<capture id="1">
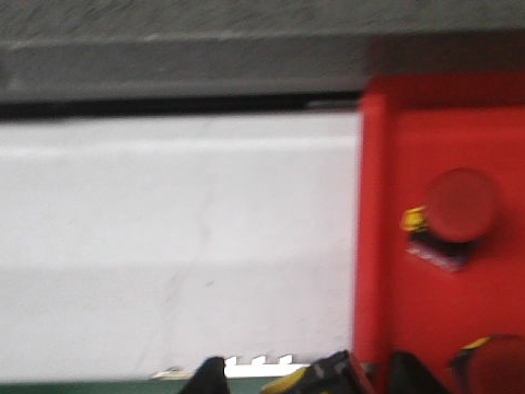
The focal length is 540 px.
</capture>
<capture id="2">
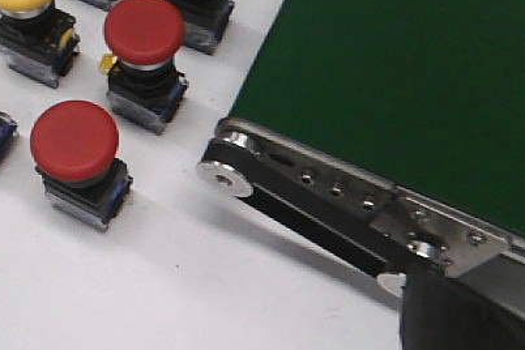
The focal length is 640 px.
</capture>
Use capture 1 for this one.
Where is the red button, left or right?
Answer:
right
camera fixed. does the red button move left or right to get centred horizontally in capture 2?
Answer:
right
